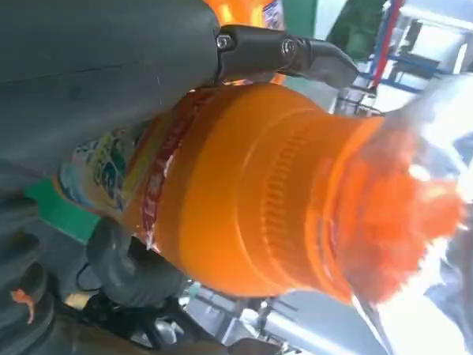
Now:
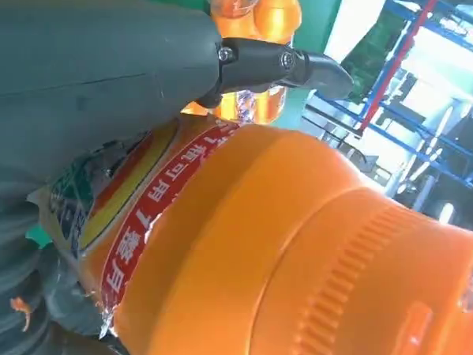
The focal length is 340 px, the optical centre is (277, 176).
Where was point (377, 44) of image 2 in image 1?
out of view
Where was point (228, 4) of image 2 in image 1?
out of view
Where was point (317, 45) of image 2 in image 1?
[307, 5]
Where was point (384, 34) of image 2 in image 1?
out of view
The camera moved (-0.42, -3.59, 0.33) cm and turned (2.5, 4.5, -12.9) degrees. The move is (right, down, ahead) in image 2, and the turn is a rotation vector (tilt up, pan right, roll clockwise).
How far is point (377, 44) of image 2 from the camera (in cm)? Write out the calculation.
In image 1: out of view, so can't triangulate
Depth by eye: about 248.7 cm
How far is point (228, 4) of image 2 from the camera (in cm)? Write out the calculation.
In image 1: out of view, so can't triangulate
Depth by eye: about 36.9 cm
